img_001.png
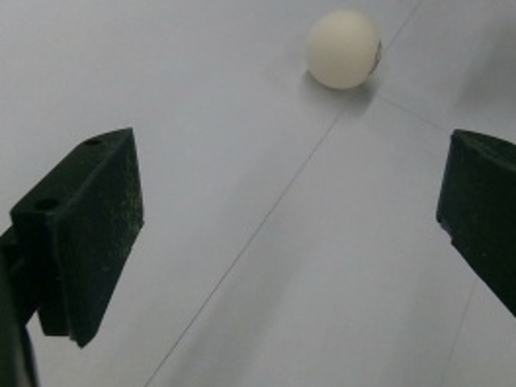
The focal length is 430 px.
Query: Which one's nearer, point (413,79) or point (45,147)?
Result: Point (45,147).
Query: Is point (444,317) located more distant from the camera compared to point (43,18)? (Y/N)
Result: N.
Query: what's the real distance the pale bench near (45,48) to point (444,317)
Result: 24.2 centimeters.
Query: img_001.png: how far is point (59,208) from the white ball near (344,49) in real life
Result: 17.3 centimeters.
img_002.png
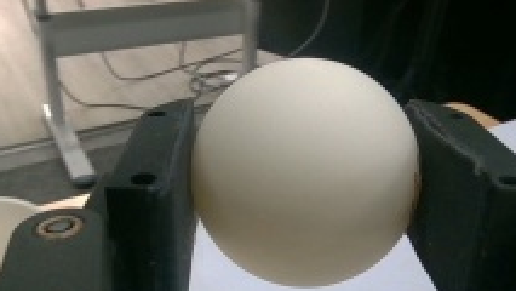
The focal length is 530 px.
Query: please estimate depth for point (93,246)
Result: 7.0 centimeters.
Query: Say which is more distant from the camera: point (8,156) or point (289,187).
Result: Point (8,156).
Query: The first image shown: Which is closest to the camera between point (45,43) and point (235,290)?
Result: Point (235,290).
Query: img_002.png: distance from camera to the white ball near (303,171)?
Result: 9.4 centimeters.
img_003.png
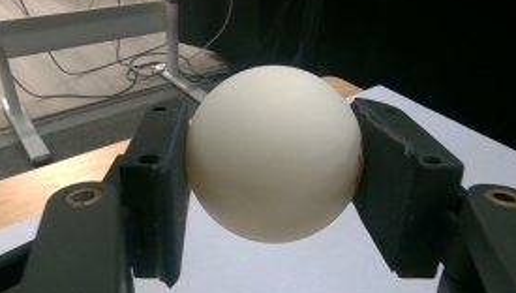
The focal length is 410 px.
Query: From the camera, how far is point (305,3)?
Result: 180.3 centimeters.
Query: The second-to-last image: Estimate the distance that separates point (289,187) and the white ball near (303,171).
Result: 0.4 centimeters.
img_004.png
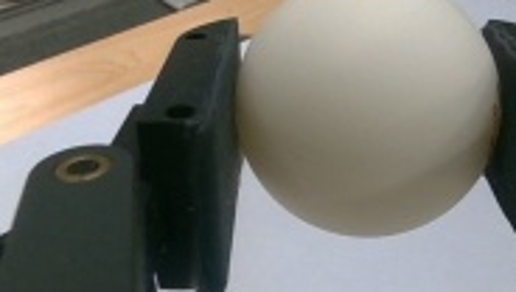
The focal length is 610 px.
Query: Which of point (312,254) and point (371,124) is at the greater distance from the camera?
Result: Point (312,254).
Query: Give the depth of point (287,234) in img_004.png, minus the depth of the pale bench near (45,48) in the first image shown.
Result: 11.1 centimeters.
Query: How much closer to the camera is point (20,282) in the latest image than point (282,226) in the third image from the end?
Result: 3.4 centimeters.
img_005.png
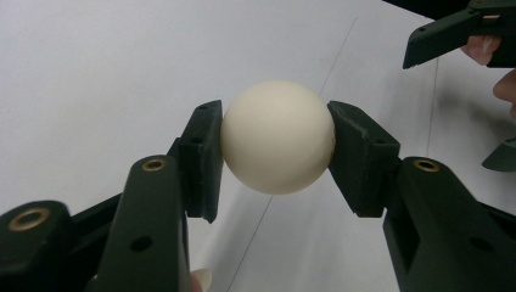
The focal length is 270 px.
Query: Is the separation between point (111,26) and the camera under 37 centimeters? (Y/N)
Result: Y.
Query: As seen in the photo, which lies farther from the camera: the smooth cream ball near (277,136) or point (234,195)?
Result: Point (234,195).
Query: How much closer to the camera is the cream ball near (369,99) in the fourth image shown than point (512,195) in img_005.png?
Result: 9.9 centimeters.
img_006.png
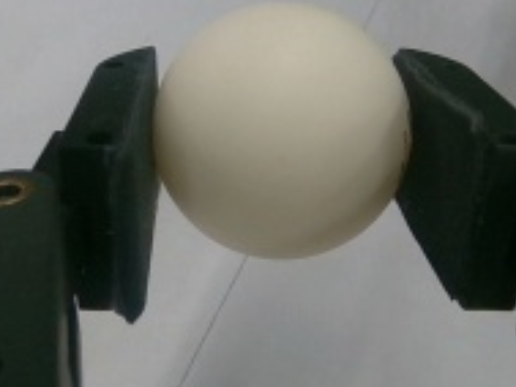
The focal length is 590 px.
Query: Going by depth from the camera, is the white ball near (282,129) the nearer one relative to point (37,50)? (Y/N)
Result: Y.
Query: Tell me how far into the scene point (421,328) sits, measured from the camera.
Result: 18.2 centimeters.
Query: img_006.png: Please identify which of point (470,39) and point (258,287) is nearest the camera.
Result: Point (258,287).
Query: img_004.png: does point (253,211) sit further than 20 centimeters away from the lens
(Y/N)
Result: Y.
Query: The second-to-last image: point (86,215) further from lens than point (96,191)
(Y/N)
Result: N.
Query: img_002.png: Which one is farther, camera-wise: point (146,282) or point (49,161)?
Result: Point (49,161).
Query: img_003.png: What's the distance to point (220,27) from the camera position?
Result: 219.3 centimeters.
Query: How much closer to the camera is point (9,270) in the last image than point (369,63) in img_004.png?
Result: 3.1 centimeters.
